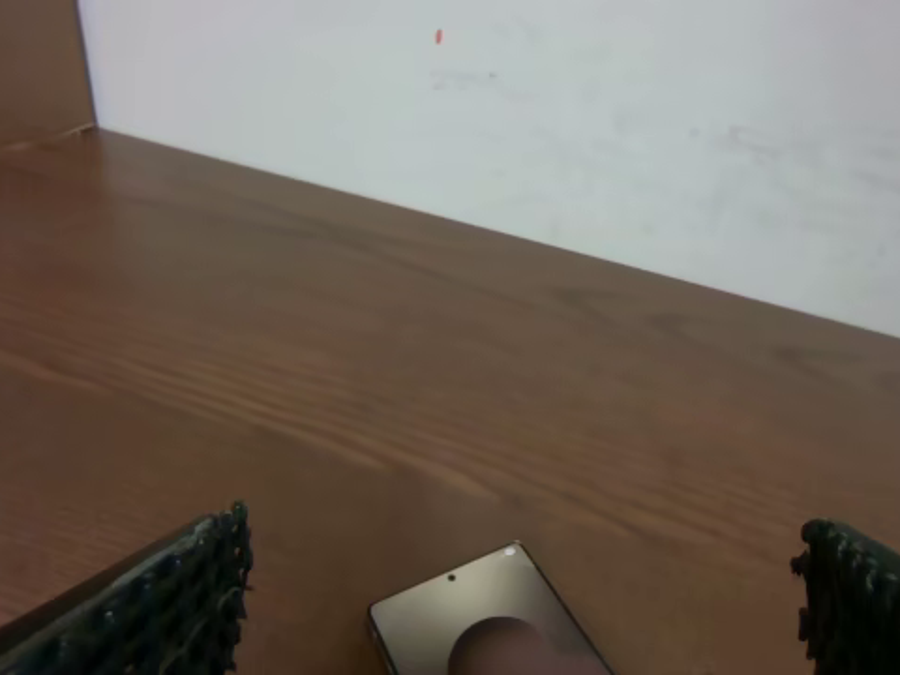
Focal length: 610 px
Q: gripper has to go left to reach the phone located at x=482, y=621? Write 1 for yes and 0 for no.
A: 1
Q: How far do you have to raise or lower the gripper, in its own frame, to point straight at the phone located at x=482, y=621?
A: 14.4 centimetres down
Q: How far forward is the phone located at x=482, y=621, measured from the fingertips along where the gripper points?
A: approximately 10.4 centimetres
